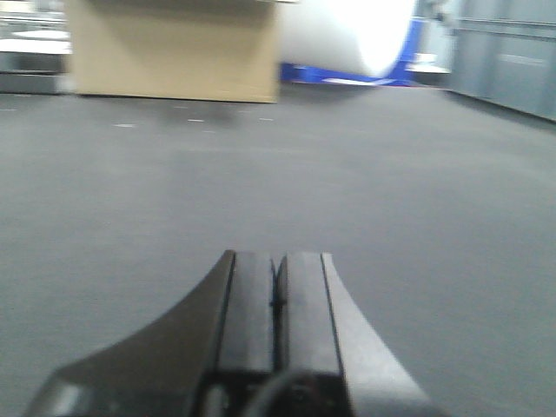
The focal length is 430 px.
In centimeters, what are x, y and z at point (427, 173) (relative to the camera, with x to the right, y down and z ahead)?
(23.7, -2.5, 64.1)

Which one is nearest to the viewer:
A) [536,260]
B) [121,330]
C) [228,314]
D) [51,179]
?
[228,314]

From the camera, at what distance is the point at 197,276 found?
35.3 centimetres

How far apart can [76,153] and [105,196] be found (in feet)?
0.527

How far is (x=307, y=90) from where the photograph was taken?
1.251 m

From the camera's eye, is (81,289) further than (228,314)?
Yes

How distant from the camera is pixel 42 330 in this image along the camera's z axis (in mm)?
283

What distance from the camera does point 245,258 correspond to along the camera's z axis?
0.110 m

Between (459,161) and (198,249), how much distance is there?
1.638ft

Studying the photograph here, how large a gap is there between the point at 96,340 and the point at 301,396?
24.7 cm

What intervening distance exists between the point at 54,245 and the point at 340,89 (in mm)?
1081

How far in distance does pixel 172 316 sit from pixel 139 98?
944 mm

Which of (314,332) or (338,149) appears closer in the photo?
(314,332)

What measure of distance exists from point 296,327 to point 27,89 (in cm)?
100.2

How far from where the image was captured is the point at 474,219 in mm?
499

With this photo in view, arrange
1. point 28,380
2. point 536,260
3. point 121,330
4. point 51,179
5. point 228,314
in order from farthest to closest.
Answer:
point 51,179 > point 536,260 > point 121,330 > point 28,380 > point 228,314

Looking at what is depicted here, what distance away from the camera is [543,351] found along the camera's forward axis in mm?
300

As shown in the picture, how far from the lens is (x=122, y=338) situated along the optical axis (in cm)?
26.0

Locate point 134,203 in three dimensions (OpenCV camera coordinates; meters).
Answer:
(-0.146, 0.015, 0.470)

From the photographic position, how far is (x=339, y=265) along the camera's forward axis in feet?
1.261

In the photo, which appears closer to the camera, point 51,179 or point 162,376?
point 162,376

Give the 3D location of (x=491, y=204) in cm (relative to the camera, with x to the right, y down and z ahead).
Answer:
(28.0, 1.8, 54.3)

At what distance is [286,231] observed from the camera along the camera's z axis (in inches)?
17.23
